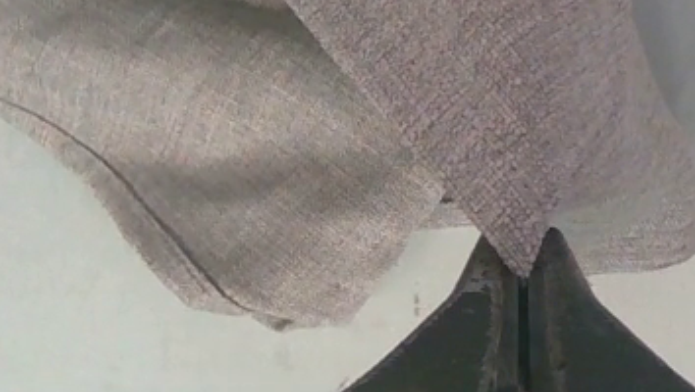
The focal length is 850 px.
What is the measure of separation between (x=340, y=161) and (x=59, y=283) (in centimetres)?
12.6

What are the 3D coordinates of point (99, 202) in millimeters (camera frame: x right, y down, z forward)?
(-83, 2, 320)

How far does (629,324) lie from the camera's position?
277 millimetres

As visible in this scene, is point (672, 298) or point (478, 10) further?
point (672, 298)

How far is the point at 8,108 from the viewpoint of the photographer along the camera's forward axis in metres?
0.306

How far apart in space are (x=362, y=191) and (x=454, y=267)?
0.053 meters

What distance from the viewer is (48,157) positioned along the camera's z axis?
1.057 ft

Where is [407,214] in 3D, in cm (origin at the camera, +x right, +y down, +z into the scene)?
(1.8, 0.5, 25.3)

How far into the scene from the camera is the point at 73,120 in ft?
0.964

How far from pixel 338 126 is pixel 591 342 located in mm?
172

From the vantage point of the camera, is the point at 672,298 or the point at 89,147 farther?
the point at 89,147

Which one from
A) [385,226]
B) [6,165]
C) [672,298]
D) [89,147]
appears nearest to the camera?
[385,226]

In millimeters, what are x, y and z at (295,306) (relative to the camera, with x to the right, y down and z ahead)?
(-14, 32, 257)

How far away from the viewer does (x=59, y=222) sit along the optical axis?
0.325 m

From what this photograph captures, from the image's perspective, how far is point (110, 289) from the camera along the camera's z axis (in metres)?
0.324

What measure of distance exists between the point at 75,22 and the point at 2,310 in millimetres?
112

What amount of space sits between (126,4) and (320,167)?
0.086 m

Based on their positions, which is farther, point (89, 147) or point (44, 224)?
point (44, 224)

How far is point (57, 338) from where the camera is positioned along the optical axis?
13.10 inches

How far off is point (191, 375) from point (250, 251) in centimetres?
8.1

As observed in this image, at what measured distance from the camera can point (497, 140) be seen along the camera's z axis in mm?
133

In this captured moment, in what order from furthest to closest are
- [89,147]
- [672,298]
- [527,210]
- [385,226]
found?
[89,147]
[672,298]
[385,226]
[527,210]

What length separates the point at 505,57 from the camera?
0.445ft
